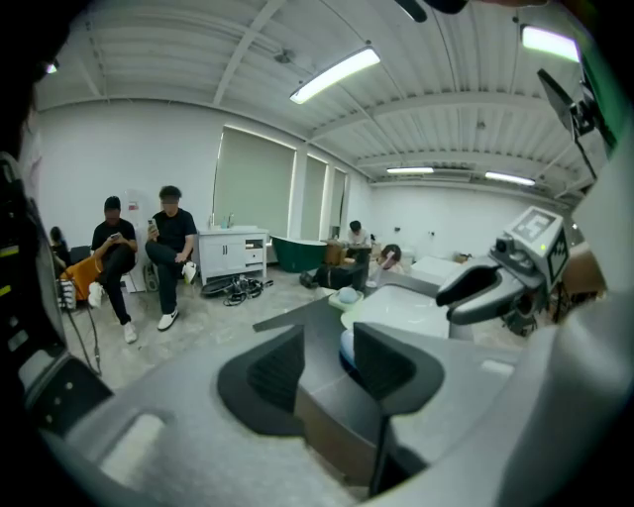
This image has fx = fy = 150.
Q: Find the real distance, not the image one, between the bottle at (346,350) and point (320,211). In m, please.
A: 3.62 m
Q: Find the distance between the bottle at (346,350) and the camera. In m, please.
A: 0.25 m
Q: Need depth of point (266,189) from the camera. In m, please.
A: 2.56 m
